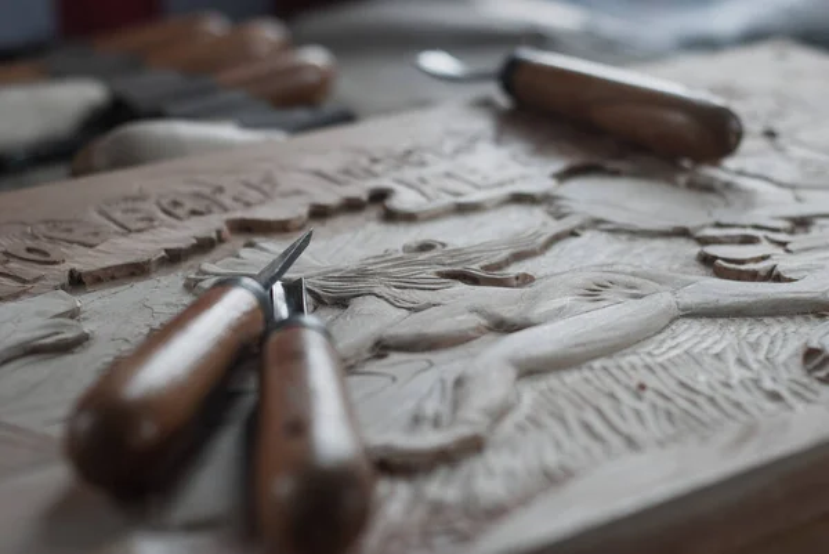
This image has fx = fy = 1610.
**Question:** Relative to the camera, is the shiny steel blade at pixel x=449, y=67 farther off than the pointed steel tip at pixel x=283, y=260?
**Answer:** yep

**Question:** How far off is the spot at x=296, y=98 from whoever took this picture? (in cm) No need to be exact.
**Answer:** 88 cm

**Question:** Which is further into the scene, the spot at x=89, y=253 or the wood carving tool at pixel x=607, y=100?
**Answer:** the wood carving tool at pixel x=607, y=100

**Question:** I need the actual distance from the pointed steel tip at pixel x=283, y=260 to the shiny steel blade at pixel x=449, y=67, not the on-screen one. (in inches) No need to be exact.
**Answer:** 11 in

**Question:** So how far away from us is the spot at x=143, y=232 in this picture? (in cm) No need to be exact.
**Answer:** 60 cm

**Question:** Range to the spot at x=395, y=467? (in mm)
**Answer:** 460 mm

